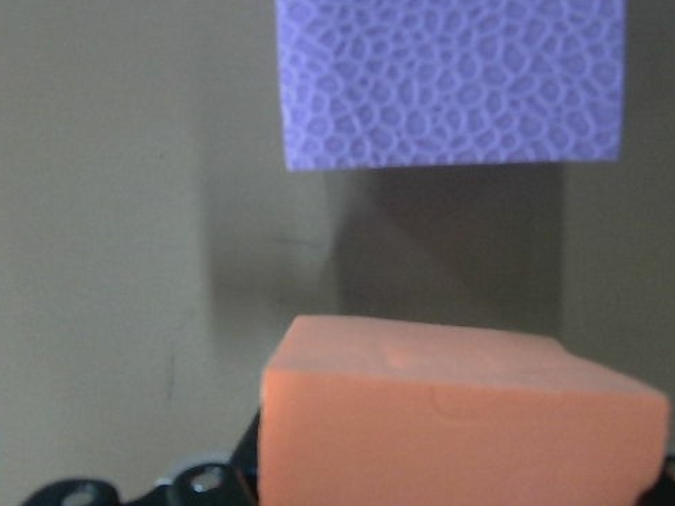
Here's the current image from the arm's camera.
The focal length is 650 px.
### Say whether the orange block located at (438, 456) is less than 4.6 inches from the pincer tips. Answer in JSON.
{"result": true}

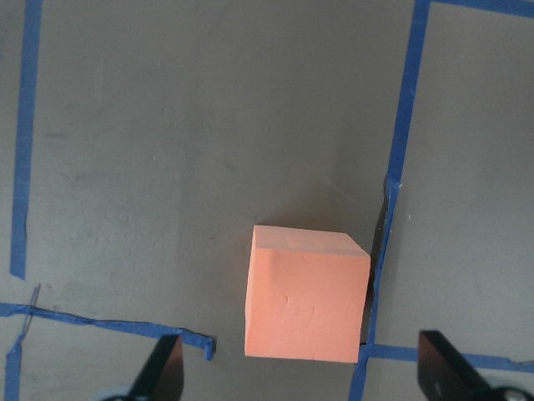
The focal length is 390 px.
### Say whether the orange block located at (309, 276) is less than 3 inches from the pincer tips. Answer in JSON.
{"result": true}

